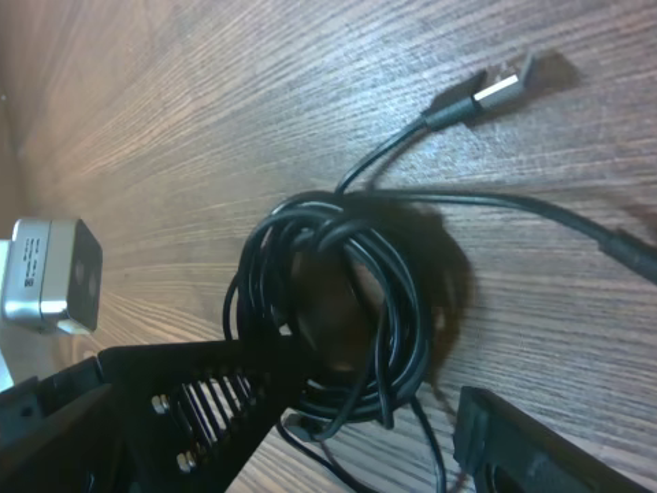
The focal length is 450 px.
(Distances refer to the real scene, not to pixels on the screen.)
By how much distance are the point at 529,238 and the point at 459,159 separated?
31mm

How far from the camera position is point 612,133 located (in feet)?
0.36

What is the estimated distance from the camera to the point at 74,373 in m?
0.14

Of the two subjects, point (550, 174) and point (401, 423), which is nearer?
point (550, 174)

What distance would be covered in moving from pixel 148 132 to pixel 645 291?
29.3cm

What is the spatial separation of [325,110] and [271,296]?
3.27 inches

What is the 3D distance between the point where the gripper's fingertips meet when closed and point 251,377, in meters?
0.09

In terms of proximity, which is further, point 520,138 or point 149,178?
point 149,178

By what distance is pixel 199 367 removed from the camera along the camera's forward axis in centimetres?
16.1

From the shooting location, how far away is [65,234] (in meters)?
0.17

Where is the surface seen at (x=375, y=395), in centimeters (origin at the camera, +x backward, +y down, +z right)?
(-16.7, 5.5, 1.7)

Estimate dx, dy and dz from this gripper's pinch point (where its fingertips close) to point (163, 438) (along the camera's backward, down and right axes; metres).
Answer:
(-0.050, 0.030, -0.048)

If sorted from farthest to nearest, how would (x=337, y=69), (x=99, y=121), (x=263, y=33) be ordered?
(x=99, y=121), (x=263, y=33), (x=337, y=69)

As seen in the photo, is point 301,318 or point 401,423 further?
point 301,318

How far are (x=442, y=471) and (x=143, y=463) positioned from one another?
0.349 ft

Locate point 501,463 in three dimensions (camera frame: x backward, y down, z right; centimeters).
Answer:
(-7.9, 3.8, 3.0)

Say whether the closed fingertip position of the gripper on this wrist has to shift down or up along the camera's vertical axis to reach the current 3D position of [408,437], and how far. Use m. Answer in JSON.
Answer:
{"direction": "down", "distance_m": 0.041}

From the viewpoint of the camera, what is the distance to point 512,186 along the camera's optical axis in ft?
0.43

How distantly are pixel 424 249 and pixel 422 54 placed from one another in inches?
2.50

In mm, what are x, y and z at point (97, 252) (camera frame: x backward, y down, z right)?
(-198, 3, -107)

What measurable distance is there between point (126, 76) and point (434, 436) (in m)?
0.31

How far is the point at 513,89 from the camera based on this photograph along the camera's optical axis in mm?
124

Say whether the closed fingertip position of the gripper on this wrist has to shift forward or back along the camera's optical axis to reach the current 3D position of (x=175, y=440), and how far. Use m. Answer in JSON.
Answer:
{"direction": "forward", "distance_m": 0.053}

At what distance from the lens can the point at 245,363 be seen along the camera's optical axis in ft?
0.57

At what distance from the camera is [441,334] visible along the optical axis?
0.517 feet

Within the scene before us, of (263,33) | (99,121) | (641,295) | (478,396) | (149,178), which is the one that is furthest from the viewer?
(99,121)

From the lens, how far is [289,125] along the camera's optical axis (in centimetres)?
19.4
